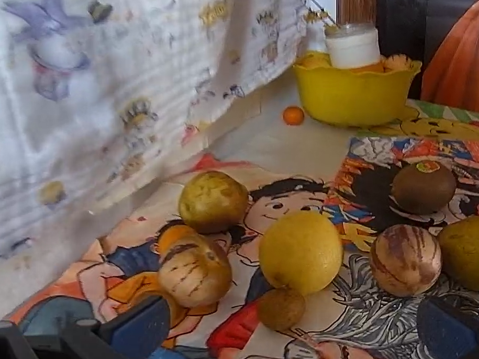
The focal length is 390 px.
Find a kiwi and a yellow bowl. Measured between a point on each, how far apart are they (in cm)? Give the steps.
Kiwi: at (422, 188), depth ≈ 34.5 cm
Yellow bowl: at (335, 96), depth ≈ 55.0 cm
Gap across the image ≈ 15.5 cm
Depth gap = 55.0 - 34.5 = 20.5 cm
Straight-line distance = √(gap across the image² + depth gap²) = √(15.5² + 20.5²) = 25.7 cm
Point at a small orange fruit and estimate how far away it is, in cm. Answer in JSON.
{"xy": [294, 114], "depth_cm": 60.7}
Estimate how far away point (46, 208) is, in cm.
18.9
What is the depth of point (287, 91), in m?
0.64
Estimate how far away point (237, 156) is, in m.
0.49
